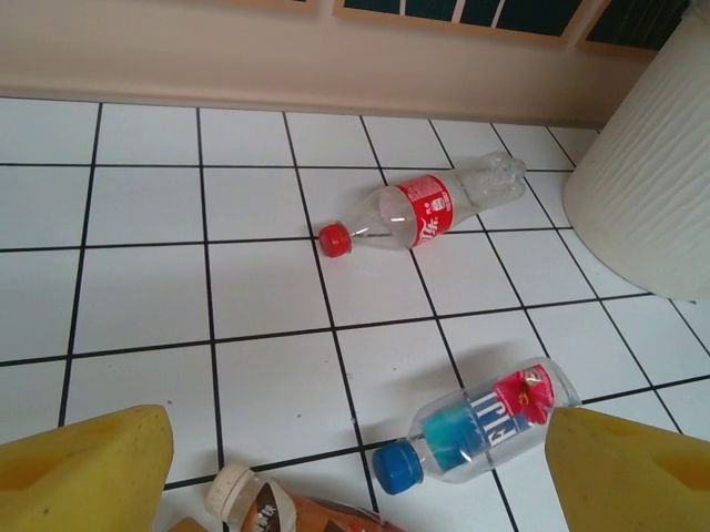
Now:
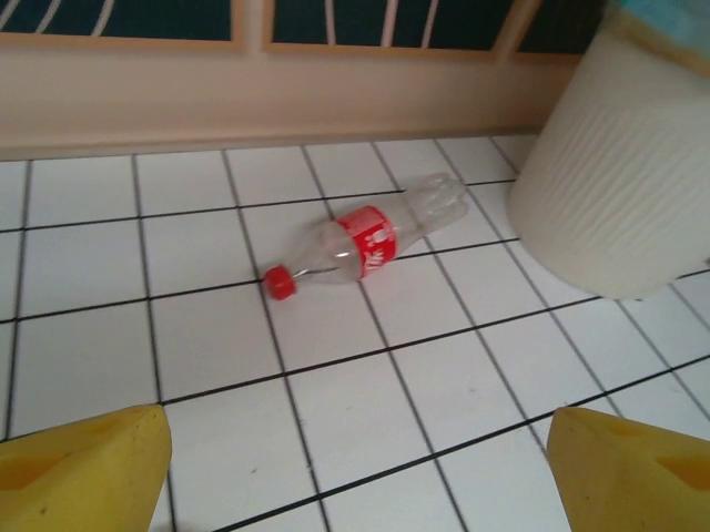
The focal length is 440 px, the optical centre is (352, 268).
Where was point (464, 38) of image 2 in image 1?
[534, 20]
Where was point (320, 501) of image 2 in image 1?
[362, 452]
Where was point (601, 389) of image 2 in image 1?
[649, 383]
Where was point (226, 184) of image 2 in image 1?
[286, 144]
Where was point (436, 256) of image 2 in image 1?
[488, 235]
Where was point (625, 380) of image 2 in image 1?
[673, 378]
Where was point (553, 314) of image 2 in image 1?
[603, 304]
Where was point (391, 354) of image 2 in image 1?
[438, 322]
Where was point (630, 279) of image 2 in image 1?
[688, 277]
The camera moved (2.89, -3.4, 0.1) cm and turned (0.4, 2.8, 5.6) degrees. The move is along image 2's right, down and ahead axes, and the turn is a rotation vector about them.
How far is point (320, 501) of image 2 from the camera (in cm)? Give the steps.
In image 1: (362, 452)
Lens distortion: small
With the camera's turn undone = (362, 452) rotated by (-0.4, -2.8, -5.6) degrees = (359, 455)
Parallax in y = 455 - 501 = -46 px
Pixels from centre = 455 - 268 = 187 px
Depth = (focal length * move down - pixels from centre * move ahead) / parallax = (440 * (-3.4) - 187 * 0.1) / (-46) = (-1496 - 18.7) / (-46) = -1514.7 / (-46) = 32.9 cm
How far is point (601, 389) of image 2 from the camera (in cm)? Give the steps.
In image 1: (649, 383)
Lens distortion: small
With the camera's turn undone = (649, 383) rotated by (-0.4, -2.8, -5.6) degrees = (629, 355)
Parallax in y = 355 - 389 = -34 px
Pixels from centre = 355 - 268 = 87 px
Depth = (focal length * move down - pixels from centre * move ahead) / parallax = (440 * (-3.4) - 87 * 0.1) / (-34) = (-1496 - 8.7) / (-34) = -1504.7 / (-34) = 44.3 cm
